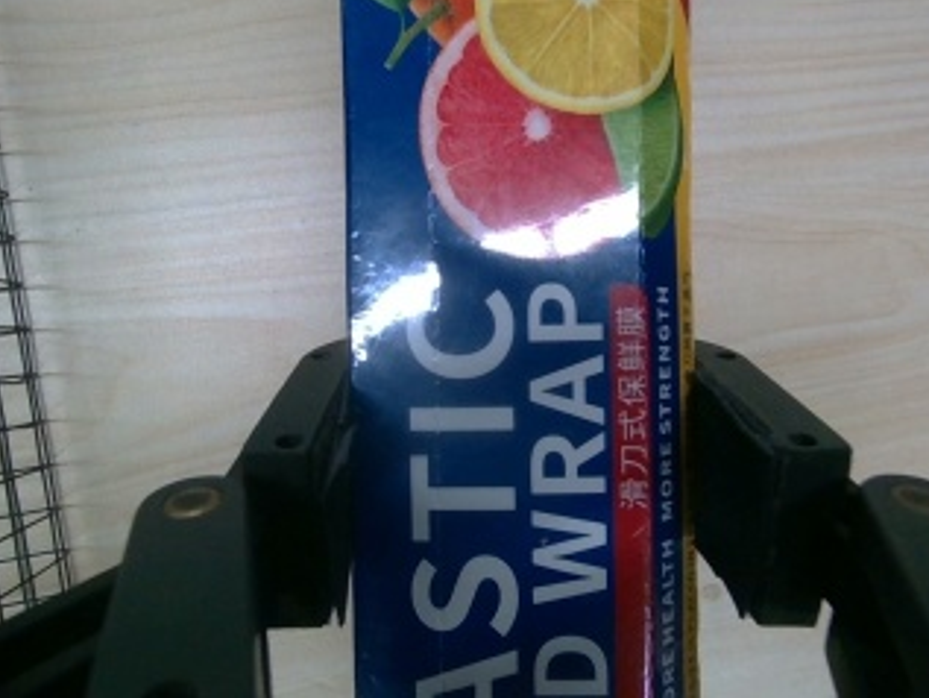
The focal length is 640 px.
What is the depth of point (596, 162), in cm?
7.2
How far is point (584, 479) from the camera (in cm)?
7.1
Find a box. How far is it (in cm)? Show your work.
Location: (520, 89)
Edge pixels: (353, 347), (690, 343)
Apparent size = sqrt((690 - 353)^2 + (347 - 343)^2) = 337 px
Real size ≈ 3.9 cm
Depth = focal length * real size / apparent size = 640 * 3.9 / 337 = 7.4 cm
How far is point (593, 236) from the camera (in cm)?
7.2
